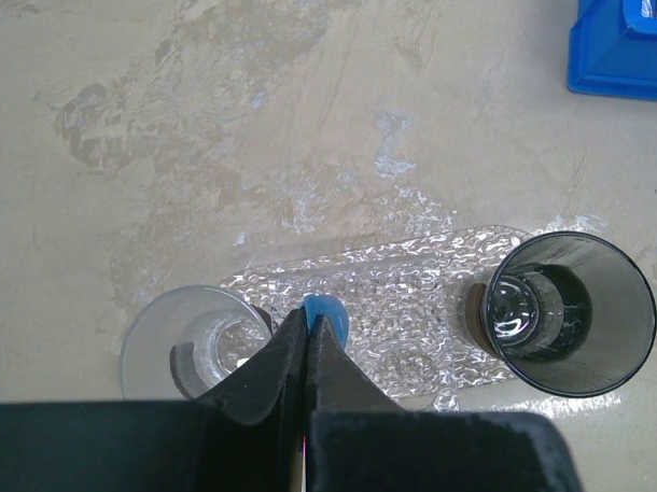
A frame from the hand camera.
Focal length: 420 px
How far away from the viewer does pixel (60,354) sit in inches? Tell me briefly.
The camera depth at pixel (60,354) is 13.2 inches.
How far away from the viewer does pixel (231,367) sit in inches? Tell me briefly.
The camera depth at pixel (231,367) is 12.5 inches.
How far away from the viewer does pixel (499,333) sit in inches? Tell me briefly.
The camera depth at pixel (499,333) is 12.0 inches.
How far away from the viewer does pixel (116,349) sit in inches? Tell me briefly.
The camera depth at pixel (116,349) is 13.1 inches.
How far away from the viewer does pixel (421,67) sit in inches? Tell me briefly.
The camera depth at pixel (421,67) is 13.7 inches.
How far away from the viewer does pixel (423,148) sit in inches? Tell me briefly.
The camera depth at pixel (423,148) is 13.3 inches.
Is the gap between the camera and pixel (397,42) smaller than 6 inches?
nope
